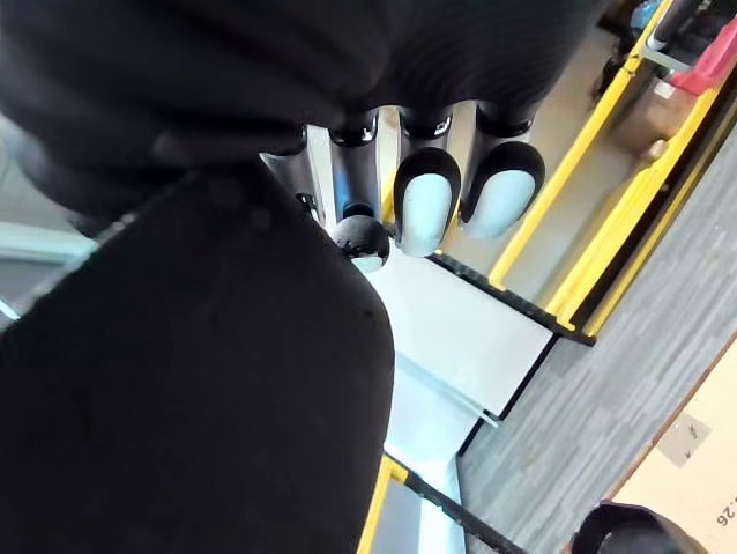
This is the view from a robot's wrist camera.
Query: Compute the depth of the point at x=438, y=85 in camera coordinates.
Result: 6.8 centimetres
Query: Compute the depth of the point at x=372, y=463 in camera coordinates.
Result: 7.8 centimetres
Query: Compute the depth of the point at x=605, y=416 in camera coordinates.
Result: 133.6 centimetres
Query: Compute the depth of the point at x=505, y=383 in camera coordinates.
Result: 219.9 centimetres
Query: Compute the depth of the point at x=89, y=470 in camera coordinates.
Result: 3.5 centimetres
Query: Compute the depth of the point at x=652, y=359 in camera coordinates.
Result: 127.6 centimetres
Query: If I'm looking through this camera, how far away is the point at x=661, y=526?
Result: 23.9 centimetres
